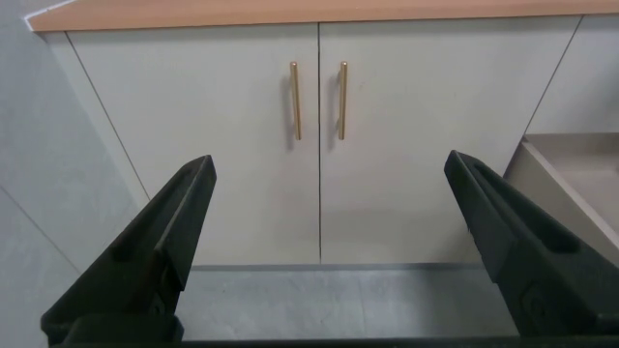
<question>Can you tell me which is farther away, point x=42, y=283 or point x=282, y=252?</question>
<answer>point x=282, y=252</answer>
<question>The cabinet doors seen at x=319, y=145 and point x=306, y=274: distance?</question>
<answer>about 21.1 inches</answer>
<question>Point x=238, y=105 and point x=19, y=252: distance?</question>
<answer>about 15.8 inches</answer>
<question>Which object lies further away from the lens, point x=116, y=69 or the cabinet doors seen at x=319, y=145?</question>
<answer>the cabinet doors seen at x=319, y=145</answer>
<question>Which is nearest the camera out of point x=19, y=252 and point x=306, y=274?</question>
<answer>point x=19, y=252</answer>
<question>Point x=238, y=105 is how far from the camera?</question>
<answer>about 22.2 inches</answer>
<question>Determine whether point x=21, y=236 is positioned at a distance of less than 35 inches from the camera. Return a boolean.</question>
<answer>true</answer>
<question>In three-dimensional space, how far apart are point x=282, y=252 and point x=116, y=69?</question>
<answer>about 23.1 inches</answer>
